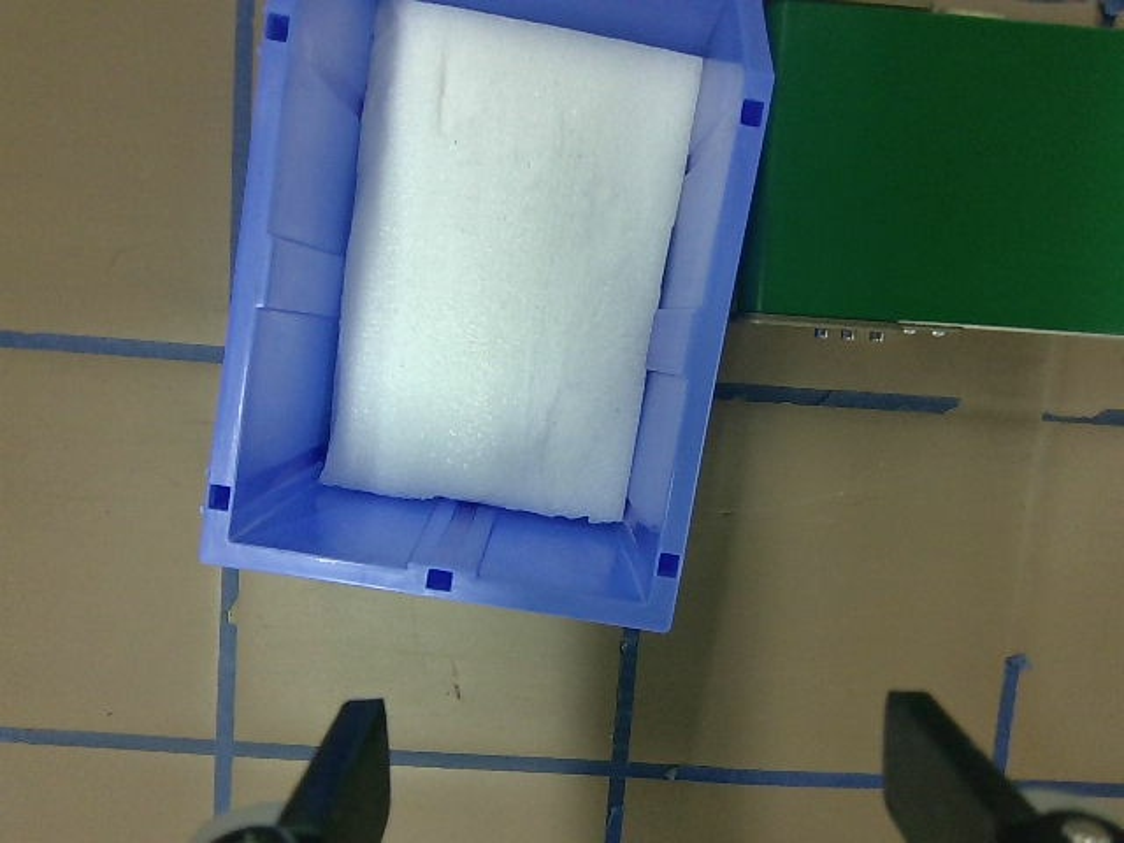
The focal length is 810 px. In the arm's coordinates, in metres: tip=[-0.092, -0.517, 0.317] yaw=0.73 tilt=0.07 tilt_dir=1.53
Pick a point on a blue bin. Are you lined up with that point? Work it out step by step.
Blue bin: pixel (271, 518)
Where the gripper would land: (569, 494)
Offset right in the picture ≈ -0.140 m
Offset up in the picture ≈ 0.003 m
Picture right, in the arm's axes = (cos(yaw), sin(yaw)) = (cos(0.73), sin(0.73)) = (0.745, 0.667)
Picture up, in the arm's axes = (-sin(yaw), cos(yaw)) = (-0.667, 0.745)
Move = offset right × picture right + offset up × picture up = -0.140 × (0.745, 0.667) + 0.003 × (-0.667, 0.745) = (-0.106, -0.091) m
New position = tip + move = (-0.092, -0.517) + (-0.106, -0.091) = (-0.198, -0.608) m
Length of the move = √((-0.106)² + (-0.091)²) = 0.140 m
Lined up (within 0.02 m)? 0.140 ≥ 0.02, so no
